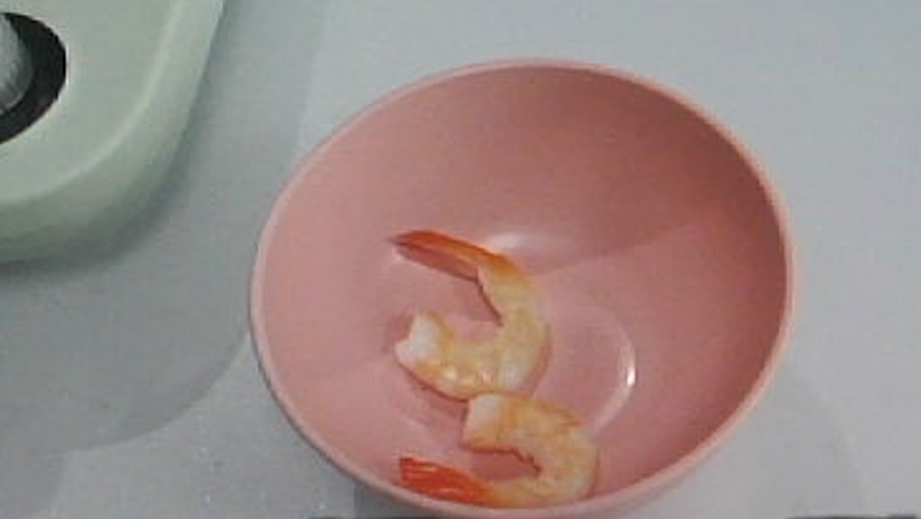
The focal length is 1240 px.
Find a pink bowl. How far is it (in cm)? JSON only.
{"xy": [575, 168], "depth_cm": 35.8}
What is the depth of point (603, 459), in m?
0.333
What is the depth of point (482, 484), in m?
0.324
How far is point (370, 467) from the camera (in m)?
0.303
